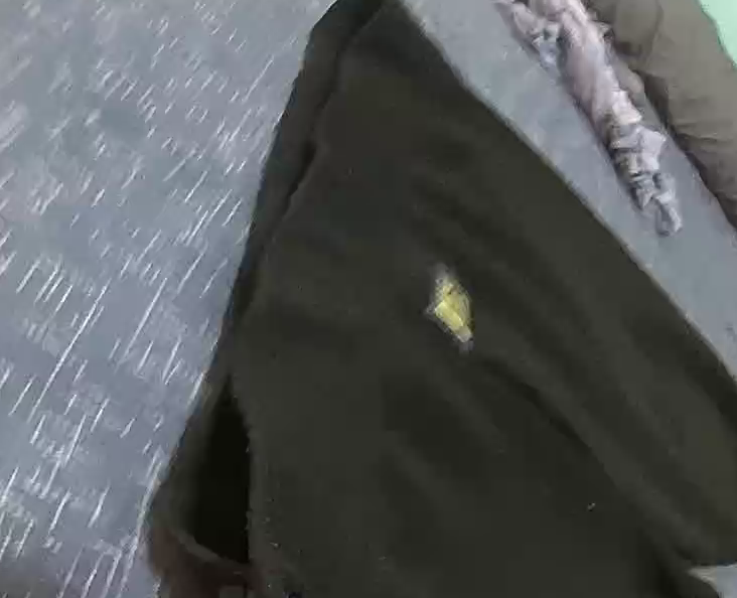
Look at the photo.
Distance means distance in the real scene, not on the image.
dist the spot at pixel [668, 220] to the spot at pixel [467, 160]: 38.5 cm
excess range of the spot at pixel [670, 366] relative to the spot at pixel [186, 6]: 18.9 cm
the spot at pixel [668, 220] z-depth: 59.2 cm
the spot at pixel [244, 412] z distance from camera: 16.8 cm
closer to camera (the spot at pixel [537, 197] vs the spot at pixel [439, 238]): the spot at pixel [439, 238]
